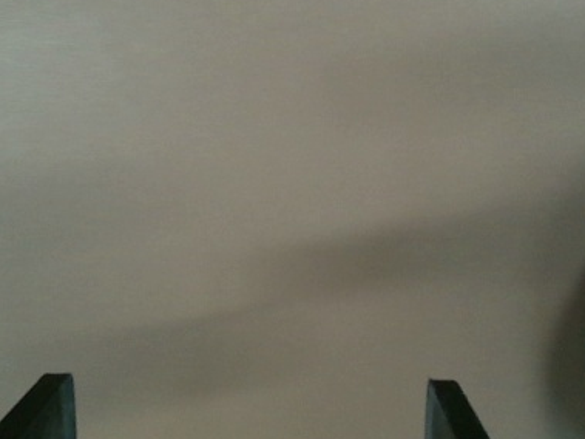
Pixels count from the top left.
Between the surface at [198, 226] and the surface at [70, 433], which is at greater depth? Reply in plain English.
=> Probably the surface at [198, 226].
what is distance of the surface at [522, 279] to the camera
[metres] Reply in plain English.
=> Looks like 0.26 m.
Length of the straight line joining the surface at [226, 70] and the surface at [116, 190] in metres? Reply in plain English.
=> roughly 0.07 m
Compute the depth of the surface at [528, 260] in camera coordinates. [metres] Reply in plain English.
=> The camera is 0.26 m from the surface at [528, 260].
Estimate the real-world distance between the surface at [522, 279] and the surface at [70, 433]. [metres] Reply in plain English.
=> Around 0.19 m, point to point.
Estimate the distance that separates the surface at [508, 254] and the surface at [528, 260]. [metres] Reply in plain English.
=> About 0.01 m, straight-line.
What distance separates the surface at [226, 70] from the camera in metres? Reply in plain English.
=> Depth: 0.24 m.
